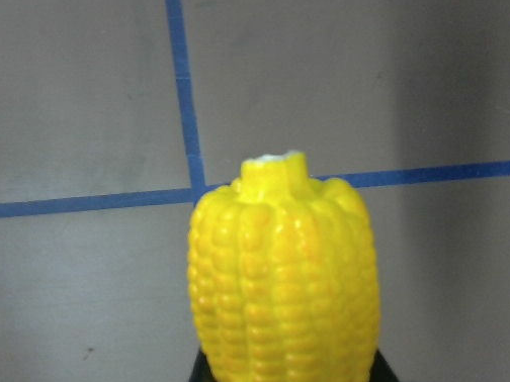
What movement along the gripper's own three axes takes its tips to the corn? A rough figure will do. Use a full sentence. To touch the corn, the robot must shift its gripper 0 inches to the left, 2 inches up and 2 inches back.
